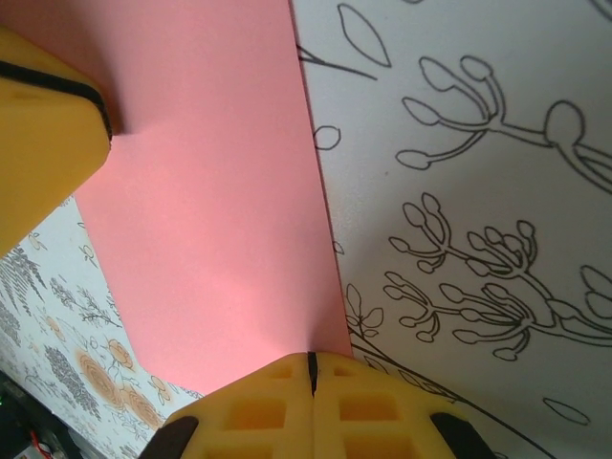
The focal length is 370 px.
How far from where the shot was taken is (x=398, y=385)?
0.235ft

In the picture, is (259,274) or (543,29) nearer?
(543,29)

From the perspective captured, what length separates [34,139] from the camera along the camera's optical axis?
0.243 ft

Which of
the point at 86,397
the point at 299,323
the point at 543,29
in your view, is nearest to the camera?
the point at 543,29

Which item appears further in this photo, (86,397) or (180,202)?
(86,397)

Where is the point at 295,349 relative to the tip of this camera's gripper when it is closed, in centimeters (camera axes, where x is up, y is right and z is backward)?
(0.5, -0.5, -0.2)

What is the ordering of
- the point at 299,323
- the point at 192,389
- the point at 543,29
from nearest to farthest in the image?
the point at 543,29
the point at 299,323
the point at 192,389

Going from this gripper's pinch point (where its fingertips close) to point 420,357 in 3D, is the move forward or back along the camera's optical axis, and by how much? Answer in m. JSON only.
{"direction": "back", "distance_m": 0.018}

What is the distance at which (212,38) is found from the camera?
69mm

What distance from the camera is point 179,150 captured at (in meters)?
0.088

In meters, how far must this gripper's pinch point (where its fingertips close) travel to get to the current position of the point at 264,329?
0.017

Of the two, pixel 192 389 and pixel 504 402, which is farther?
pixel 192 389

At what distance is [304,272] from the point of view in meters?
0.082

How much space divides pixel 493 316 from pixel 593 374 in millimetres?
16

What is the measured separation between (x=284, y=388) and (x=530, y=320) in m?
0.045

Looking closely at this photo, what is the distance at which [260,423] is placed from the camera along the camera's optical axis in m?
0.072

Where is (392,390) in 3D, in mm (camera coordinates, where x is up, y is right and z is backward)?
(-31, 16, -71)

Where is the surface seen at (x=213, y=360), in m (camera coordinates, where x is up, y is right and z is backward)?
(-0.042, -0.031, -0.120)

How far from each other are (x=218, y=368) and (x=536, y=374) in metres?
0.093

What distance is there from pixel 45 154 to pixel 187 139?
2.9 cm

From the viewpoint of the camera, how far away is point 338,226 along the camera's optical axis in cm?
7.2

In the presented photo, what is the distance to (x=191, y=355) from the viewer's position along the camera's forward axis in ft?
0.419

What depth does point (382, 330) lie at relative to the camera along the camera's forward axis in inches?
3.04

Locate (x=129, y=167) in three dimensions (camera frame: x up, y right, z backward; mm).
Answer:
(17, -49, -101)

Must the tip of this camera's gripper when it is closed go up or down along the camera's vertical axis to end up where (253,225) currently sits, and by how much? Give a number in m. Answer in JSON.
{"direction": "up", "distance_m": 0.036}

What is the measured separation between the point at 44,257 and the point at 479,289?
7.41 inches

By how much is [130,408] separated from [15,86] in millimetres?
182
